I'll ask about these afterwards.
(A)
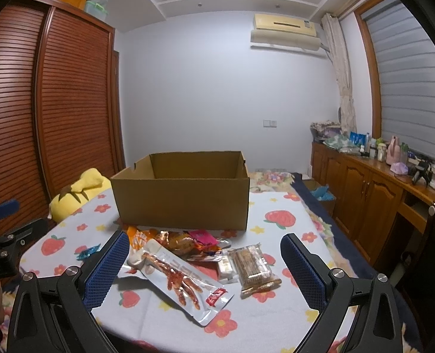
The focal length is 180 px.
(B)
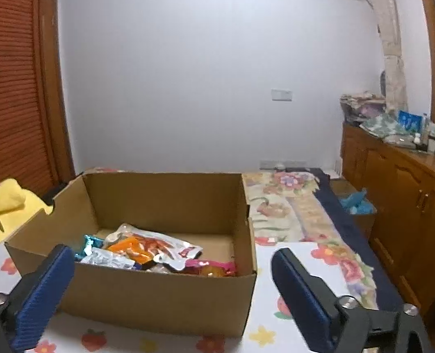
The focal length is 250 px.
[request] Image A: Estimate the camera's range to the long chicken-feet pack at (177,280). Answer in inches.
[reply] Roughly 9.2 inches
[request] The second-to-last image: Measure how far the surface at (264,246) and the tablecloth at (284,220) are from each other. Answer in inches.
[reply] Roughly 4.3 inches
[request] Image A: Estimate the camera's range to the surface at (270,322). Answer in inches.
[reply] Roughly 7.0 inches
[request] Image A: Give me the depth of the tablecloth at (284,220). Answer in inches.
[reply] Roughly 16.1 inches
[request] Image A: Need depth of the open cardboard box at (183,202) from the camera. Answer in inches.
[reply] Roughly 14.4 inches
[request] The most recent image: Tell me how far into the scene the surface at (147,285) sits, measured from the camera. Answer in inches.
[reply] Roughly 8.8 inches
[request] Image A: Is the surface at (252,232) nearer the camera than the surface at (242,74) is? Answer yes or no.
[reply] Yes
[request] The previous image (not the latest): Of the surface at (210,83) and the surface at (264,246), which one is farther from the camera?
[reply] The surface at (210,83)
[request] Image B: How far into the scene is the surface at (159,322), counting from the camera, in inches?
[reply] Roughly 10.1 inches
